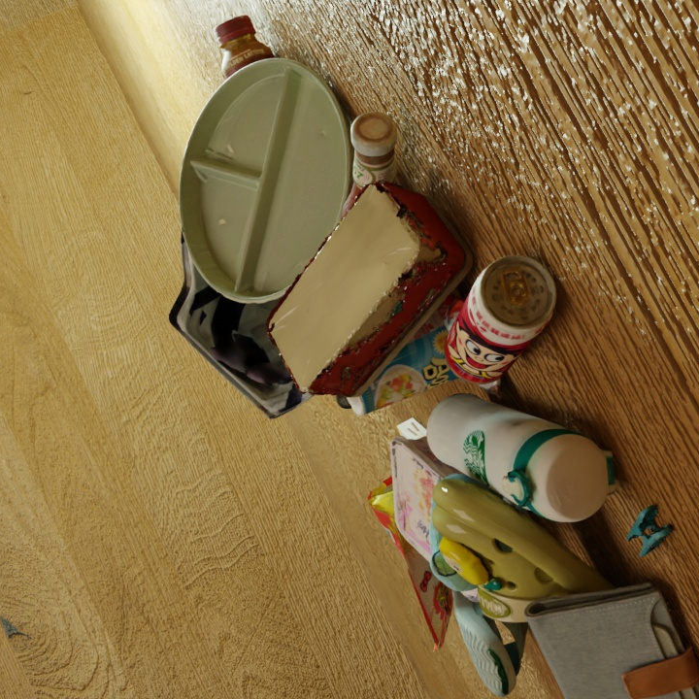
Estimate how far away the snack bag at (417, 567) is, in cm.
109.2
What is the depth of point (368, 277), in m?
0.65
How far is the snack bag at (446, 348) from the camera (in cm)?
72.9
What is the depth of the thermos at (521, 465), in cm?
68.4
